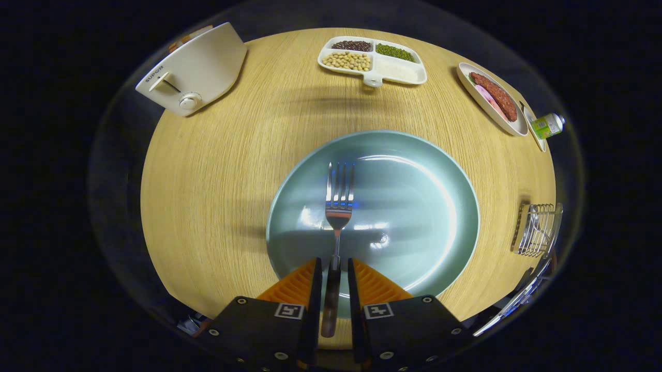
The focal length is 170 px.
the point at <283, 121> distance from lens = 18.5 cm
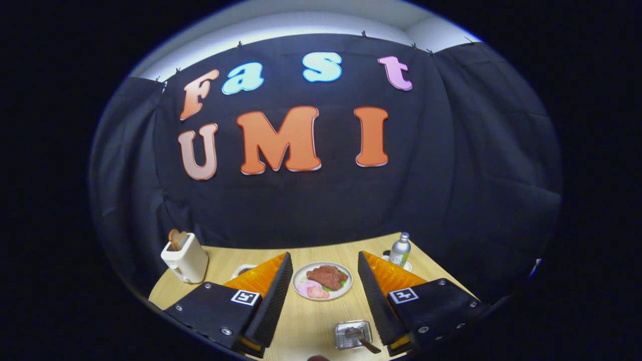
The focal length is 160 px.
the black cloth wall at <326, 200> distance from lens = 75.1 cm
